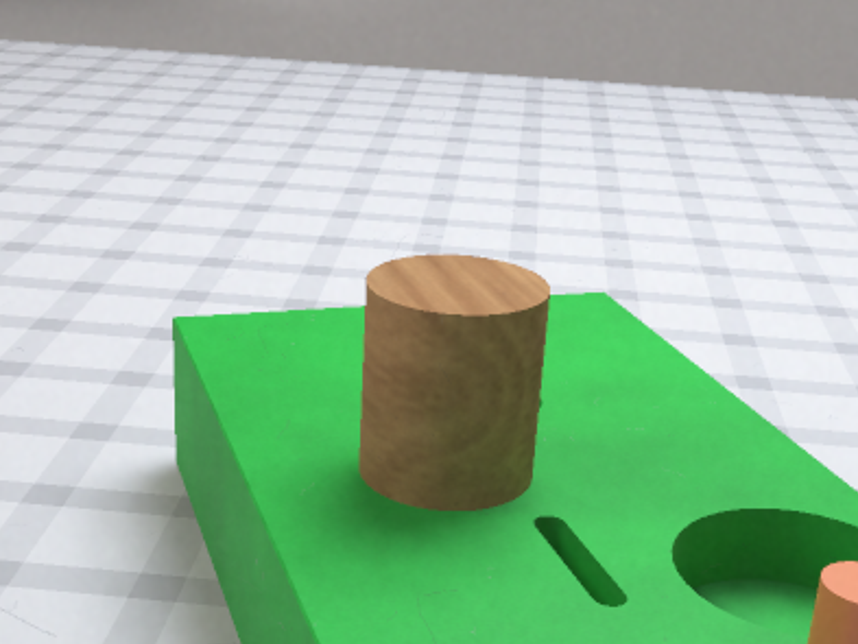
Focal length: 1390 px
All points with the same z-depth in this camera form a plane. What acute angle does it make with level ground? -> 70 degrees.
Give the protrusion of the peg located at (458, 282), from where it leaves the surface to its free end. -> 41 millimeters.
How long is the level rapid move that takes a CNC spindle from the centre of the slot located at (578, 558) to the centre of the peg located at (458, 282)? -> 42 millimeters.
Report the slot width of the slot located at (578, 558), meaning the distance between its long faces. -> 7 millimeters.
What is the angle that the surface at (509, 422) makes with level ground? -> 90 degrees.
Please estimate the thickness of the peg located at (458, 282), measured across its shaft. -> 36 millimeters.
